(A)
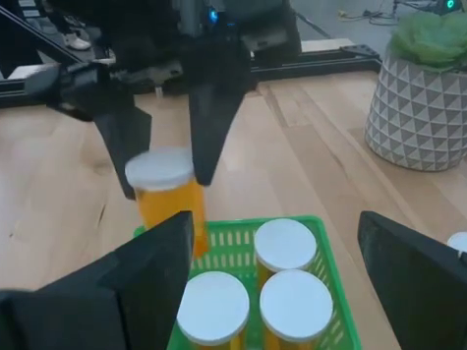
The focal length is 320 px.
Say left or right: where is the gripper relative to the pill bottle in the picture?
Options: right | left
right
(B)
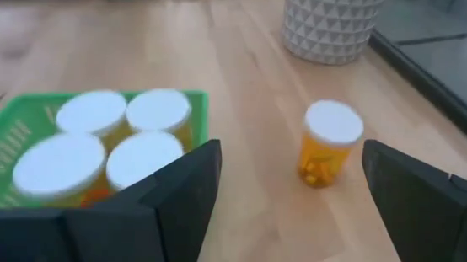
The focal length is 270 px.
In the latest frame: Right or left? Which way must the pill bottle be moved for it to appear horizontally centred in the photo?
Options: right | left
left
